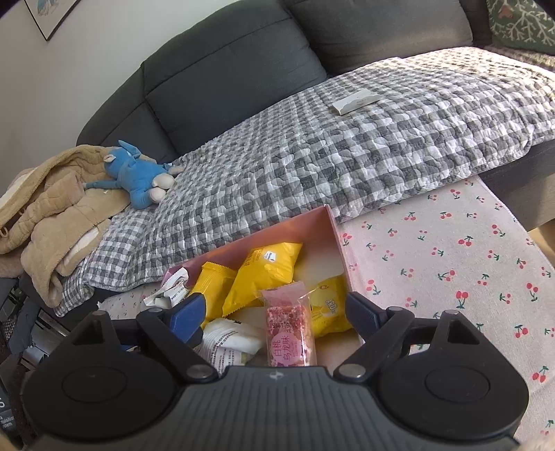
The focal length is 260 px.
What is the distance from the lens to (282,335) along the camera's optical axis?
191 millimetres

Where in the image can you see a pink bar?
[289,330]

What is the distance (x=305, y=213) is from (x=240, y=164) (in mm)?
214

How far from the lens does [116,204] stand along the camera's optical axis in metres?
0.735

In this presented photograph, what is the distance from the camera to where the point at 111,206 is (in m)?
0.724

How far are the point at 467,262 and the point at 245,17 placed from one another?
88.4 centimetres

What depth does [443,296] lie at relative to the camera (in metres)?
0.190

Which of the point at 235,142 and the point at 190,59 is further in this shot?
the point at 190,59

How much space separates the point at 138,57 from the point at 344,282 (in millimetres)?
1175

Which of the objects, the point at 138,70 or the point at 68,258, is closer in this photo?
the point at 68,258

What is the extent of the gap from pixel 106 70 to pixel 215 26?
608 millimetres

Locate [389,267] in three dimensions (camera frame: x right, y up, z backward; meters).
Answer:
(0.115, -0.032, -0.242)

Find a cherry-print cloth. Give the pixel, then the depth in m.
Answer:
[450, 264], 0.205 m

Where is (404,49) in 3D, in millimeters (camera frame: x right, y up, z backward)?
(375, 540, -531)

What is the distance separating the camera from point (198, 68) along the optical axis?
0.678 meters

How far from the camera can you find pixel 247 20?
0.609 metres

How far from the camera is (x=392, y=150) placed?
0.283 m

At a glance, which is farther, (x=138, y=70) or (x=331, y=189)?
(x=138, y=70)

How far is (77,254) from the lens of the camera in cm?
61.0
